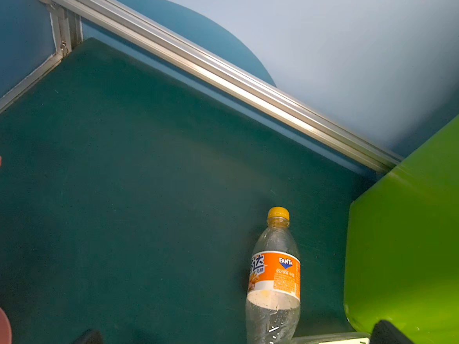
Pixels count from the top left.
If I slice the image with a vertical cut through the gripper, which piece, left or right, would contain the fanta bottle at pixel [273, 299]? right
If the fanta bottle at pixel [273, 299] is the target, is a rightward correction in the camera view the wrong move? no
